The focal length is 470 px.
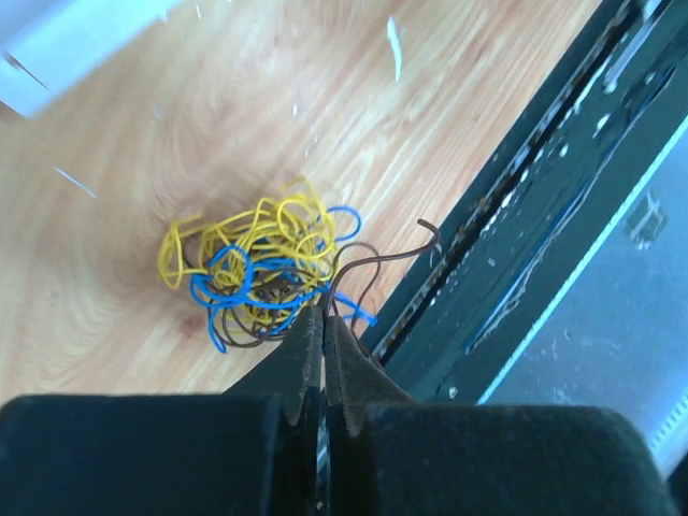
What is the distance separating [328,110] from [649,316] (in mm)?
438

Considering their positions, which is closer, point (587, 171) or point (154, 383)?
point (154, 383)

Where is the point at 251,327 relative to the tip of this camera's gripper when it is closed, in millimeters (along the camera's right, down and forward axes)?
(-52, 24, 142)

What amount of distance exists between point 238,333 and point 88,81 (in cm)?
16.4

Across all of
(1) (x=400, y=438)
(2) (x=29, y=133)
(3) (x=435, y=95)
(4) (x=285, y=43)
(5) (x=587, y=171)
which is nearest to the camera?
(1) (x=400, y=438)

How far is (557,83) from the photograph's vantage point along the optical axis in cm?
35.4

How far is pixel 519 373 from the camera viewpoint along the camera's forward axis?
0.441 m

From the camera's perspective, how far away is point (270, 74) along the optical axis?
0.255 meters

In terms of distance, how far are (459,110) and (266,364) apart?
0.270 metres

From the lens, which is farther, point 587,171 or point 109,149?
point 587,171

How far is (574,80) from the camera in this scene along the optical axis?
0.363 metres

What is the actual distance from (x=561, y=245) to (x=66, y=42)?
382 mm

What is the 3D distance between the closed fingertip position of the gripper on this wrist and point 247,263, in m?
0.111

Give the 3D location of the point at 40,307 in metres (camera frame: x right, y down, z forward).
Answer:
(-0.163, 0.027, 0.241)

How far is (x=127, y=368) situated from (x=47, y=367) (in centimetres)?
4.2

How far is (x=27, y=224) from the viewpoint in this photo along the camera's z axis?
0.739 feet

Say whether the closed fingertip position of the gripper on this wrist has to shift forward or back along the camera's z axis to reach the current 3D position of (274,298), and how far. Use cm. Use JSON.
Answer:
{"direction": "forward", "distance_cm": 12.0}

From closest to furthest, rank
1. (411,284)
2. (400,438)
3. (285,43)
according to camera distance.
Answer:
(400,438) → (285,43) → (411,284)

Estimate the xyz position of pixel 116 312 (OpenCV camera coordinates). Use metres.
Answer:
(-0.130, 0.031, 0.259)

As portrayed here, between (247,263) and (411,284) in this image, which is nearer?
(247,263)

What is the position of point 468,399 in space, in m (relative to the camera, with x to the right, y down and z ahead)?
(0.110, 0.126, 0.418)

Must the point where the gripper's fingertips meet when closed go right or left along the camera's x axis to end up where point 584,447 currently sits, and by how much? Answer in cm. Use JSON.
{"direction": "right", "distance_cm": 2.4}

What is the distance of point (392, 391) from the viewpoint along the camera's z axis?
3.33 inches

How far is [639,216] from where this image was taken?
443mm

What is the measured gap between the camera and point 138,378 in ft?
0.913

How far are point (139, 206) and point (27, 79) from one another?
0.084 m

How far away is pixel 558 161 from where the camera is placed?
0.378 meters
